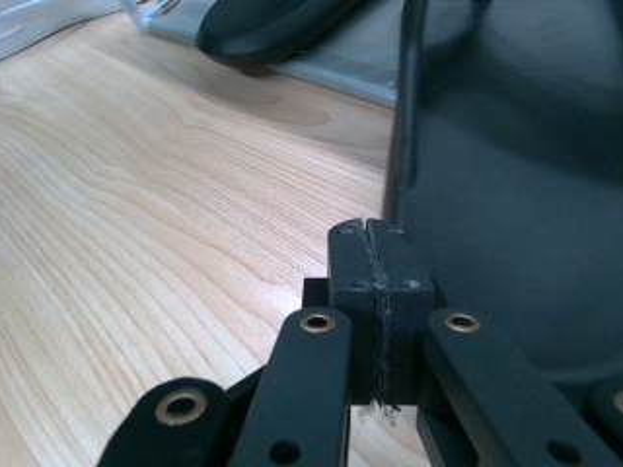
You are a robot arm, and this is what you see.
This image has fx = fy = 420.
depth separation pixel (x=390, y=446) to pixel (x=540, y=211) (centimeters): 2.5
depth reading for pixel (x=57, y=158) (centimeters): 30.7
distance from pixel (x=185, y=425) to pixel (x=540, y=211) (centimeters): 15.4
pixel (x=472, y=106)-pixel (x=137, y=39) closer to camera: pixel (x=472, y=106)
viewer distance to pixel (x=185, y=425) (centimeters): 5.4
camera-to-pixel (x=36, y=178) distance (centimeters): 30.1
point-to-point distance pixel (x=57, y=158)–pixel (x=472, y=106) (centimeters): 27.9
